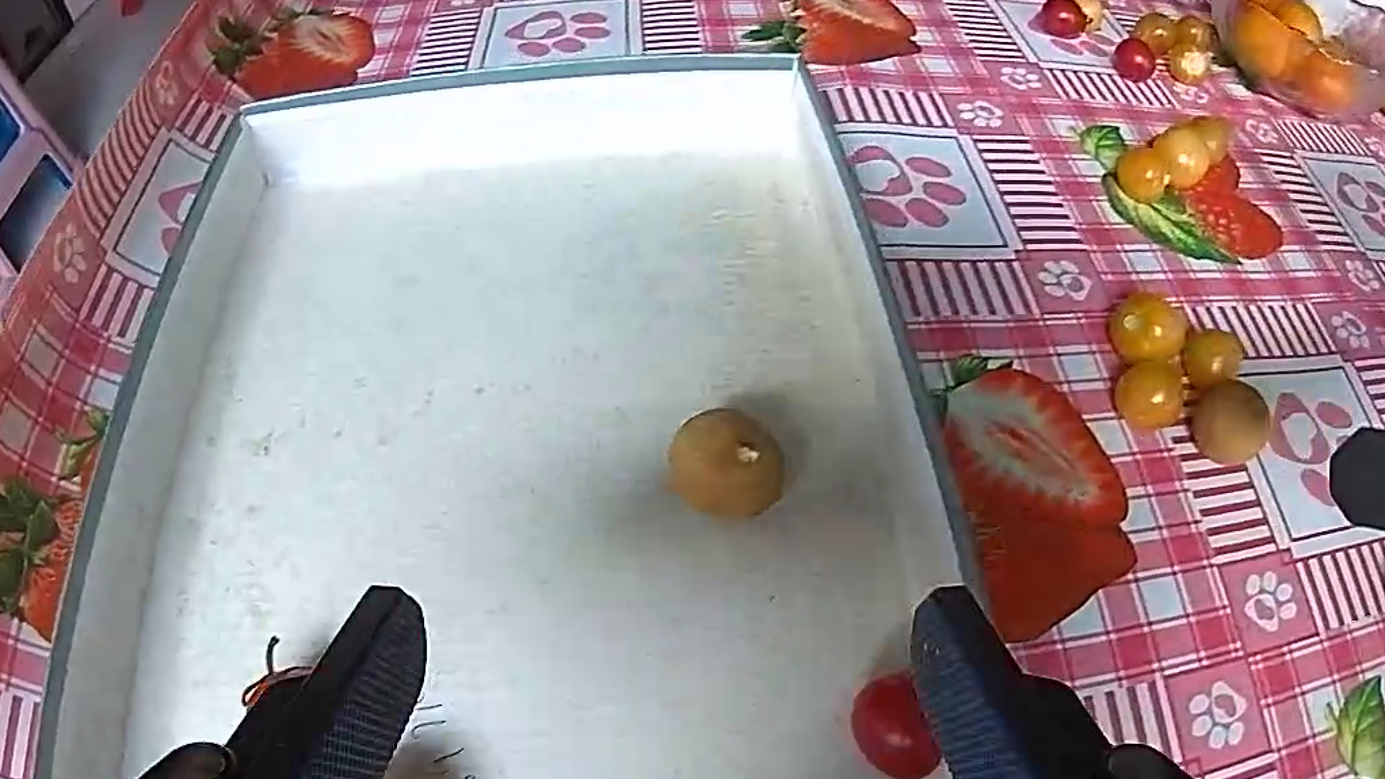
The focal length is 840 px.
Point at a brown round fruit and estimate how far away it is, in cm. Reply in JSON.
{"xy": [722, 458], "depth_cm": 19.0}
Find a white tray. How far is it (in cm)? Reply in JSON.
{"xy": [437, 329], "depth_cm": 24.6}
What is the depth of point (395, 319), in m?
0.25
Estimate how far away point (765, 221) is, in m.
0.27
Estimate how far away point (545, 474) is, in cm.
21.5
